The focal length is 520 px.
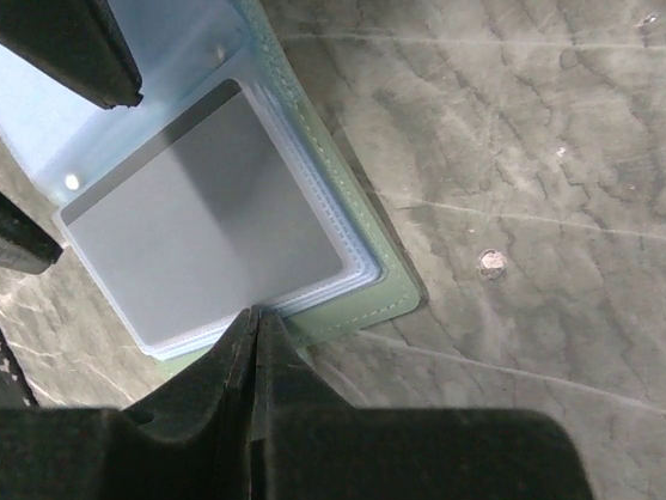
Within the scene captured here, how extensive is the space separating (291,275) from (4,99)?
0.351 ft

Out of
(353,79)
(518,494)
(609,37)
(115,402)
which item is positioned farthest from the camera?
(115,402)

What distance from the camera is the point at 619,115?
4.06 inches

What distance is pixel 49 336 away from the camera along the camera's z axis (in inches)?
8.40

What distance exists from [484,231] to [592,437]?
0.057 meters

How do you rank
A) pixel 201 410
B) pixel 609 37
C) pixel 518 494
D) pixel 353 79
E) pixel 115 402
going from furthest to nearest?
pixel 115 402
pixel 353 79
pixel 609 37
pixel 201 410
pixel 518 494

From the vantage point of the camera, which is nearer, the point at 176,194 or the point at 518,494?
the point at 518,494

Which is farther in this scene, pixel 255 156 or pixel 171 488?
pixel 255 156

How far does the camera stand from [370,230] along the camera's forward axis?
131 mm

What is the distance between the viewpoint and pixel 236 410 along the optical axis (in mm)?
75

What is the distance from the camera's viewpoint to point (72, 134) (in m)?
0.149

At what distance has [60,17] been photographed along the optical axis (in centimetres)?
10.5

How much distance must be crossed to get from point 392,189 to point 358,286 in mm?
28

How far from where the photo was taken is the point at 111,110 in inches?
5.49

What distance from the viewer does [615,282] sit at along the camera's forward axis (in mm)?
115

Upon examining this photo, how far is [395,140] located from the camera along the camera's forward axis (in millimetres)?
122

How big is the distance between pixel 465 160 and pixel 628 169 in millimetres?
30

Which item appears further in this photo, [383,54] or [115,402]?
[115,402]

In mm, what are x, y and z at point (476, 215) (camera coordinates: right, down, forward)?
(32, -8, 121)

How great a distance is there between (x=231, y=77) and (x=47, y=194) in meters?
0.082

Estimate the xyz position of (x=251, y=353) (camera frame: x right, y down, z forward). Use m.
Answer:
(-0.017, 0.021, 0.106)

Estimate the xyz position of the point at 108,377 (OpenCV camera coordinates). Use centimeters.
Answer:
(-9.4, 5.3, 20.6)

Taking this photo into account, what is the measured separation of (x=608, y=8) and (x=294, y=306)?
3.80 inches
